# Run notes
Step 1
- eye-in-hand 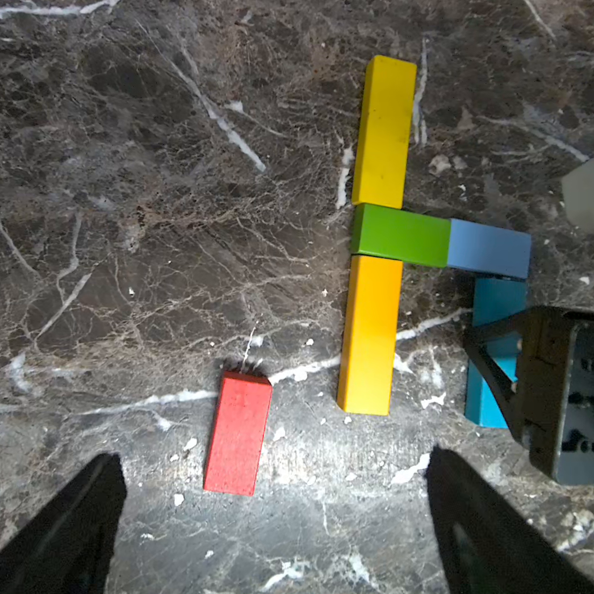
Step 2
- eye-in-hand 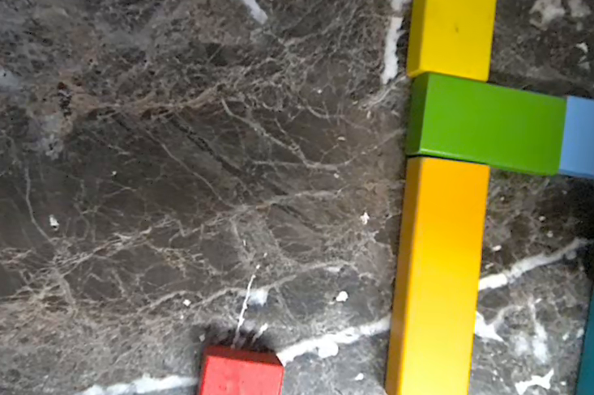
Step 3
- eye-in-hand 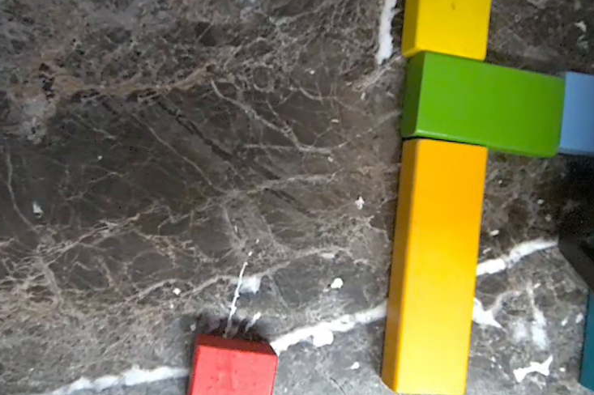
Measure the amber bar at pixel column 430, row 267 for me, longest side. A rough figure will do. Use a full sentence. The span of the amber bar at pixel column 430, row 267 along its longest direction is 91 mm.
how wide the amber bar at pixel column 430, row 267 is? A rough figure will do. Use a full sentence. The real-world width of the amber bar at pixel column 430, row 267 is close to 32 mm.
